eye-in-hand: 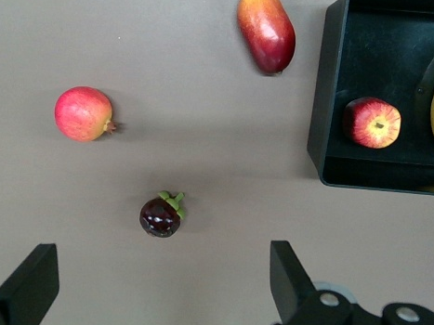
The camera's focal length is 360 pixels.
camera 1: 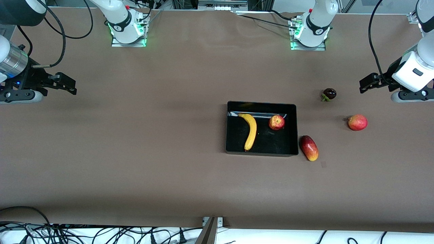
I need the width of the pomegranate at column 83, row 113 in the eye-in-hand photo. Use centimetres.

The pomegranate at column 83, row 113 in the eye-in-hand photo: about 7.8 cm.

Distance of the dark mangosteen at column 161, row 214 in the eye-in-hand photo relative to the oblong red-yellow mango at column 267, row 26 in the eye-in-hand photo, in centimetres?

Looks like 29.9 cm.

